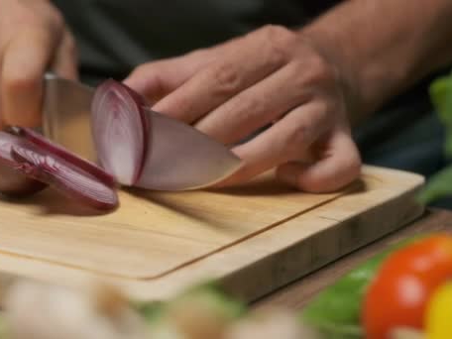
(1) I'd like to know the width of the kitchen knife at (160, 150).
Solution: 3.8cm
(2) Give the depth of the onion half at (119, 131) relative to the camera.
Solution: 79.3cm
